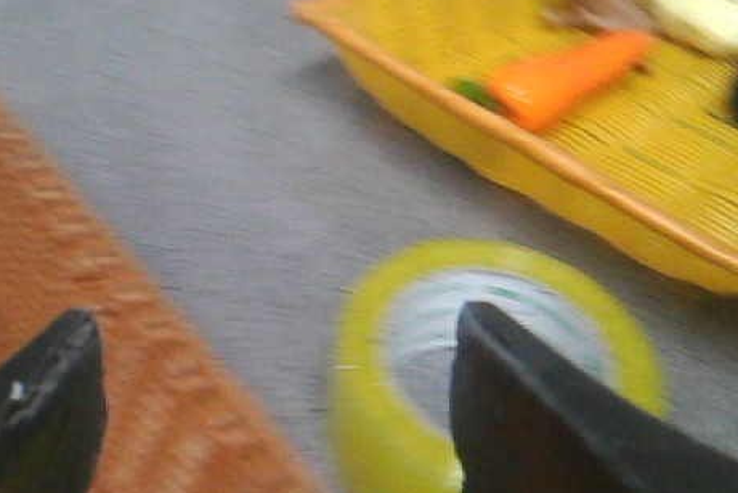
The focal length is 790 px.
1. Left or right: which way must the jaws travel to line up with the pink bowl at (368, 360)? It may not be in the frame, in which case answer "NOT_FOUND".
NOT_FOUND
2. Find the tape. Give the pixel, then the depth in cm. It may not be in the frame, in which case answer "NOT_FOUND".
(389, 437), 25.3 cm
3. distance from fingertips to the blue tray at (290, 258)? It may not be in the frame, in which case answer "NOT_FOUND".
NOT_FOUND
